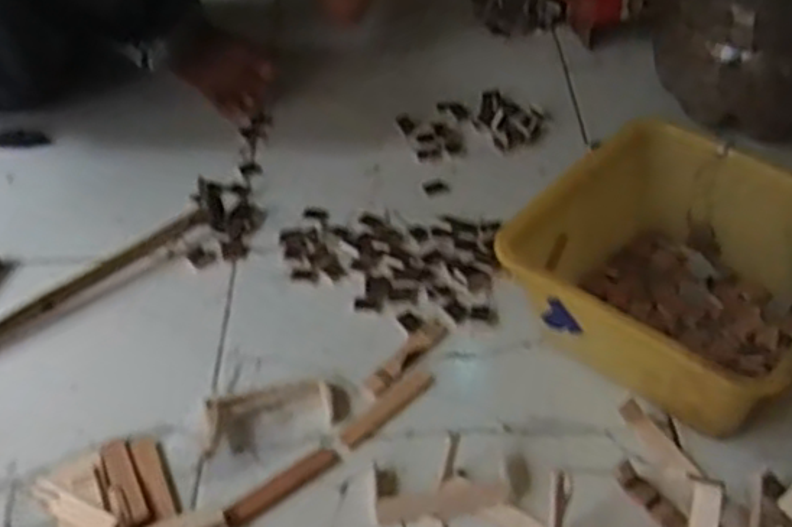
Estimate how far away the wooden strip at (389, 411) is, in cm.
78.0
